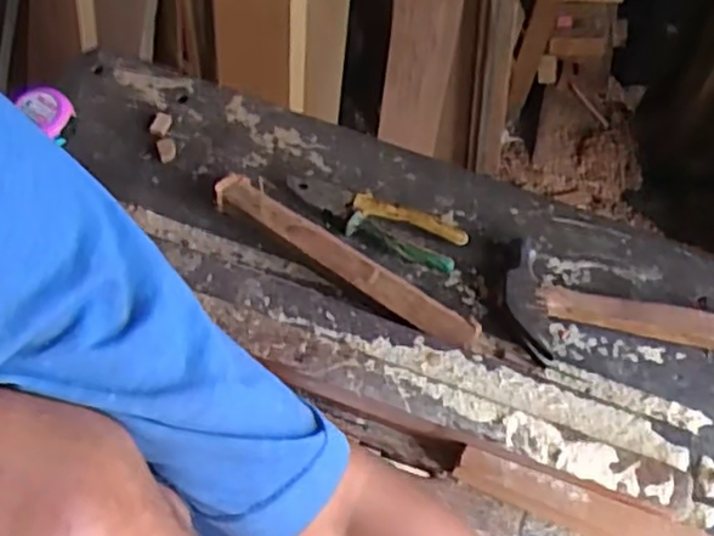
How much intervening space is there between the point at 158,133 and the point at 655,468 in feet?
2.06

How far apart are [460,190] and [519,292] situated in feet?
0.50

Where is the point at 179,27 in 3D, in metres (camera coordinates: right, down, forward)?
(-0.369, -0.498, 1.595)

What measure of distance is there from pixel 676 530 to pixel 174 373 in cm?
52.1

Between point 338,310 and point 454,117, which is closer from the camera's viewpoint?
point 338,310

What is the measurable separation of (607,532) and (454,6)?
97.8cm

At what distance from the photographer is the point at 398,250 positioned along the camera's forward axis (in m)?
0.80

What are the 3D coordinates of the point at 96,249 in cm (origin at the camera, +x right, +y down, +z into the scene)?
(-8.9, -0.6, 26.2)

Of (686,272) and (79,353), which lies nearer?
(79,353)

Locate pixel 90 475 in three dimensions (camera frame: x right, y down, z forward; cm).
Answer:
(-7.7, 6.0, 22.1)

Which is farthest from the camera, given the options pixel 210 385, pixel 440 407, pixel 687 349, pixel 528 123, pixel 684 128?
pixel 528 123

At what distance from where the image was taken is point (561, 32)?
5.661ft

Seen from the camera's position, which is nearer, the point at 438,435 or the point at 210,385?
the point at 210,385

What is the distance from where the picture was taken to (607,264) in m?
0.82

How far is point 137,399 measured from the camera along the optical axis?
0.26 meters

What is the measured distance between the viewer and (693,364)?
30.18 inches

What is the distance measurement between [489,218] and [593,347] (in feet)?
0.58

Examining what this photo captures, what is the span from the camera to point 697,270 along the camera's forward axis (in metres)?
0.82

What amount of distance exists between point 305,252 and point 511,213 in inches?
9.41

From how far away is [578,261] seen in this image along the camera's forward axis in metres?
0.82

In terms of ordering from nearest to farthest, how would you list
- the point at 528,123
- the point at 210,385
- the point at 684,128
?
the point at 210,385
the point at 684,128
the point at 528,123

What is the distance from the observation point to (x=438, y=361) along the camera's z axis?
0.69m

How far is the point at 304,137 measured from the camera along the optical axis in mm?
899
